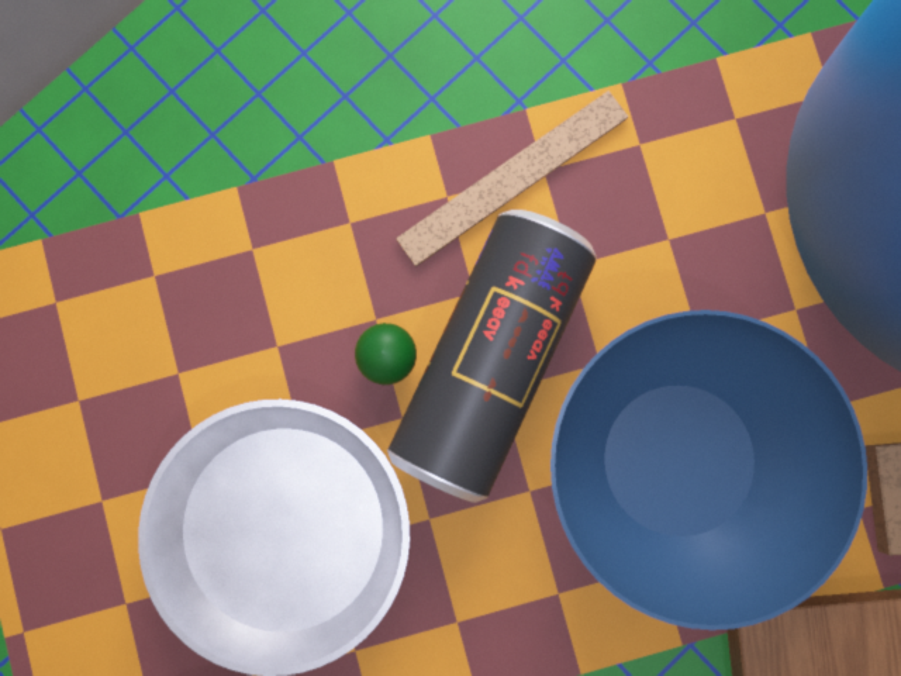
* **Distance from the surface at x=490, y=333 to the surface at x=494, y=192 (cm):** 9.2 cm
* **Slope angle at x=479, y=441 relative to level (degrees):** 24 degrees
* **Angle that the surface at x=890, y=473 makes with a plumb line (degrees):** 90 degrees
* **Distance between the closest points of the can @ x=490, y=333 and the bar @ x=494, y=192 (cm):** 1.4 cm
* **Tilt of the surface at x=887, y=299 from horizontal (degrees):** 85 degrees
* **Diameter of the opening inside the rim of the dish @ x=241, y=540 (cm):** 12.3 cm
